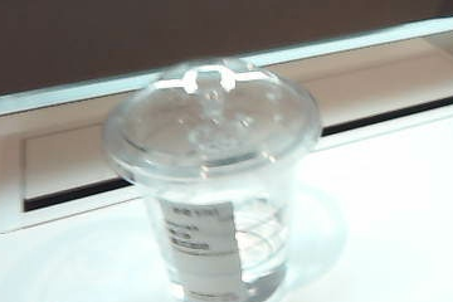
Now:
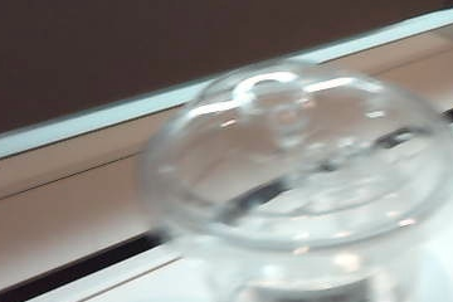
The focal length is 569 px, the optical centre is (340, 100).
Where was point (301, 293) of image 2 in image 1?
[187, 205]
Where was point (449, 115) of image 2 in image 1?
[403, 110]
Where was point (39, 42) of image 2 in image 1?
[85, 19]
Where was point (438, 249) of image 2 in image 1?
[351, 211]
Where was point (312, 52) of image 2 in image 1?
[314, 45]
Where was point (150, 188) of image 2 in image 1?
[106, 130]
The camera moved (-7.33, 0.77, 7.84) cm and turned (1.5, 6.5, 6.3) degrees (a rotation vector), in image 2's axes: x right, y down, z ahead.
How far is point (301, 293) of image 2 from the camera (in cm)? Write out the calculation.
In image 1: (187, 205)
Lens distortion: small
Corrected for the turn = (187, 205) rotated by (-1.5, -6.5, -6.3) degrees = (128, 245)
Parallax in x = 128 - 301 = -173 px
Pixels from centre = 128 - 340 = -212 px
Depth = (focal length × move right - pixels from centre × move ahead) / parallax = (569 × (-7.33) - (-212) × 7.84) / (-173) = (-4170.77 - (-1662.08)) / (-173) = -2508.69 / (-173) = 14.5 cm
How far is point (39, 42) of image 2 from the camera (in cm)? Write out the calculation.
In image 1: (85, 19)
Lens distortion: small
Corrected for the turn = (85, 19) rotated by (-1.5, -6.5, -6.3) degrees = (-3, 63)
Parallax in x = -3 - 39 = -42 px
Pixels from centre = -3 - 340 = -343 px
Depth = (focal length × move right - pixels from centre × move ahead) / parallax = (569 × (-7.33) - (-343) × 7.84) / (-42) = (-4170.77 - (-2689.12)) / (-42) = -1481.65 / (-42) = 35.3 cm
